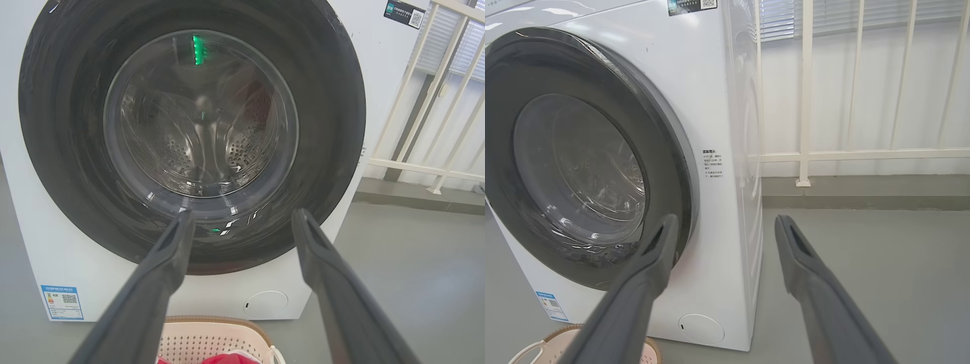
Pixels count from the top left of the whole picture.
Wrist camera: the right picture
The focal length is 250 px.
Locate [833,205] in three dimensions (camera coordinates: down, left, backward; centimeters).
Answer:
(10.6, -46.8, -111.8)

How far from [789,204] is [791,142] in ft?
0.969

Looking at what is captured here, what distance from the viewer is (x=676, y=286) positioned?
50.2 cm

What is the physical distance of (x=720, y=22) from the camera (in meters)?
0.316

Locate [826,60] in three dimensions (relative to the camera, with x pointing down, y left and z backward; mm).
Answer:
(-509, -413, -1037)

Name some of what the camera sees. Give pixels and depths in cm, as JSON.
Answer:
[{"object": "white railing", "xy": [804, 102], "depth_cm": 107.4}]

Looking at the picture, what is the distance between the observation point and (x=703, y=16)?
0.316 metres

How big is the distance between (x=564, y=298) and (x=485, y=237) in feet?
3.114

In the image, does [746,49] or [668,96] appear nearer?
[668,96]

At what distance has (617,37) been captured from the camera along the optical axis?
0.344 m

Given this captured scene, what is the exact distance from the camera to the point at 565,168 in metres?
0.505

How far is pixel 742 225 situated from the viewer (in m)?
0.451

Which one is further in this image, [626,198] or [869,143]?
[869,143]

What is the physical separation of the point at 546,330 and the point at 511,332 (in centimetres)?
11.7

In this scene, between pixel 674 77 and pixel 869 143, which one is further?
pixel 869 143

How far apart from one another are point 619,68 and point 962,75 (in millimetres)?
1252

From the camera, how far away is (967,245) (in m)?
0.814

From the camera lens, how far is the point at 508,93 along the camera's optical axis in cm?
38.2
